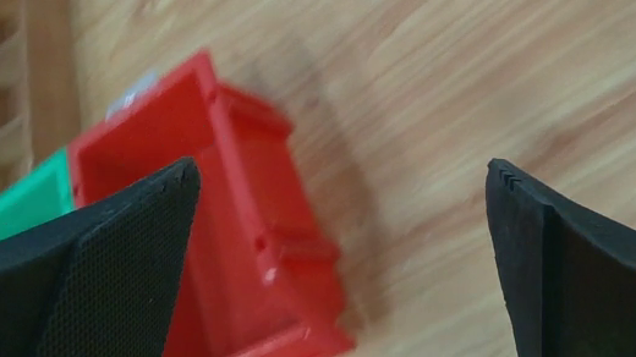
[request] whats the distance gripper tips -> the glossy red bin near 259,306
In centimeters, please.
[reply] 21.4
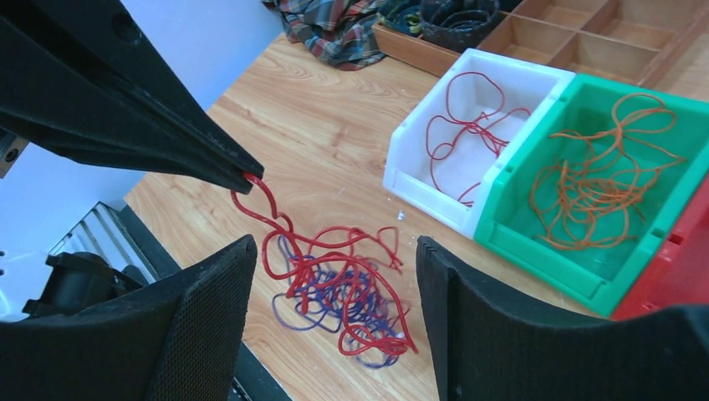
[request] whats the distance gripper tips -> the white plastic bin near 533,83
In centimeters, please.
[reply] 32.7
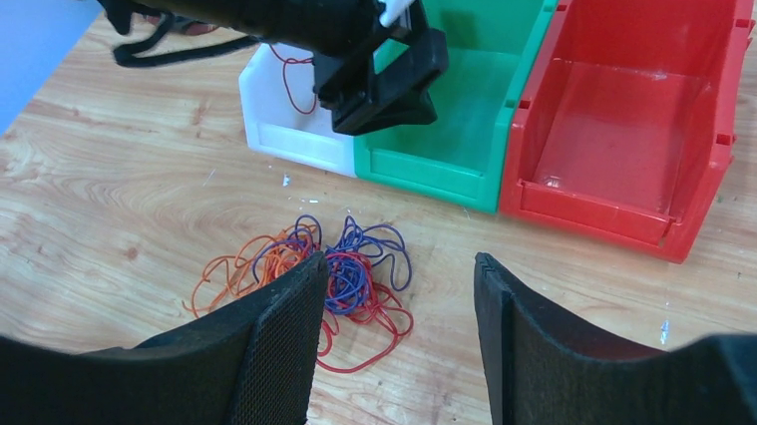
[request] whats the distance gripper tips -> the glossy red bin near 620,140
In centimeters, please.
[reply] 25.5
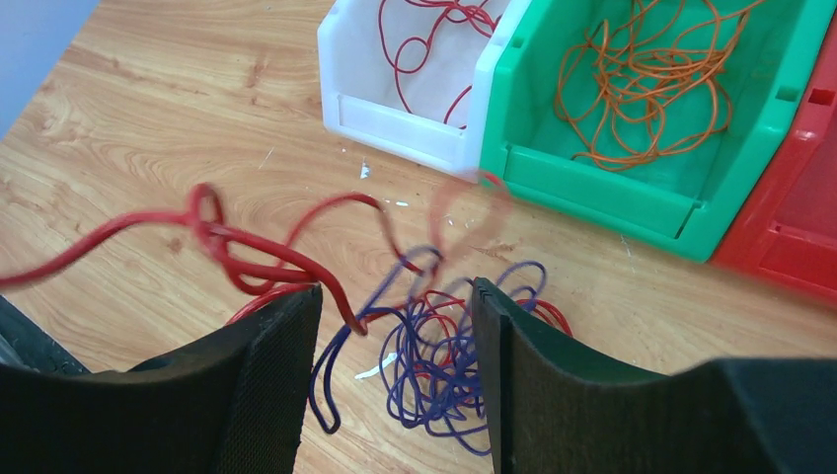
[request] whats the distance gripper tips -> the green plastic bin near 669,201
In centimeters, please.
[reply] 13.6
